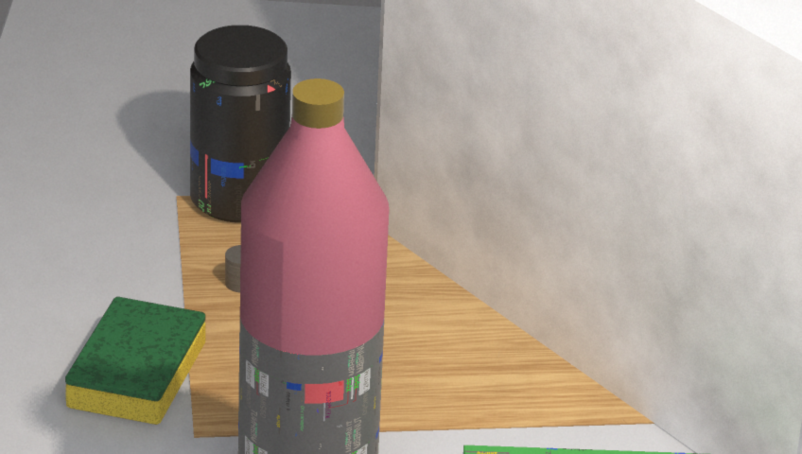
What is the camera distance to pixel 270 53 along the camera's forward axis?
2.114 meters

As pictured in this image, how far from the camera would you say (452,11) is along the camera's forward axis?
2010 millimetres

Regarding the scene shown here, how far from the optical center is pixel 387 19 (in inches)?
81.65

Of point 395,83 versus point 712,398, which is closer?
point 712,398

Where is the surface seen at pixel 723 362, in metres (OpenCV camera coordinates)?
(0.207, 0.087, 1.902)

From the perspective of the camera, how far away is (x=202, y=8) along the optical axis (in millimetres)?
2437

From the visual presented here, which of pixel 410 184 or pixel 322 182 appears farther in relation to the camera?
pixel 410 184

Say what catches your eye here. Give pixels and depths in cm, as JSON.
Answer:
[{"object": "jar", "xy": [235, 113], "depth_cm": 210.9}, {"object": "bottle", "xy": [312, 289], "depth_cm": 174.1}]

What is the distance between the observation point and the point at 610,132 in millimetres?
1917

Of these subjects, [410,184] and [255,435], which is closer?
[255,435]

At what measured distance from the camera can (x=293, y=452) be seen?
180.6cm

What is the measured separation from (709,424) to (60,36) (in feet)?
2.353

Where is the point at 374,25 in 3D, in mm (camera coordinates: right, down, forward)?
(-21, -165, 2426)

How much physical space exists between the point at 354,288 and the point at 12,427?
319 millimetres

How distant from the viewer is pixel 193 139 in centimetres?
214.6

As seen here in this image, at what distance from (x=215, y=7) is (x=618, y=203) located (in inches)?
23.96

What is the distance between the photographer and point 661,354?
6.398 ft

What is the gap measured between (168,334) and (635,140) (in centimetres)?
34.7
